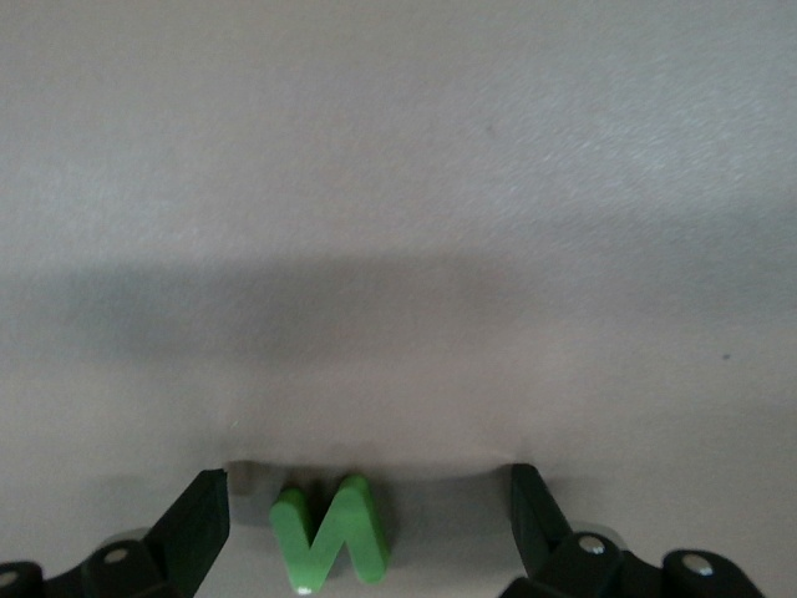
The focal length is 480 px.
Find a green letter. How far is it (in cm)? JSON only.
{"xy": [350, 523], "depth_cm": 14.1}
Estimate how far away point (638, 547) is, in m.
0.146
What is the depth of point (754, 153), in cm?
12.9
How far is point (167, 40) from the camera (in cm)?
13.5
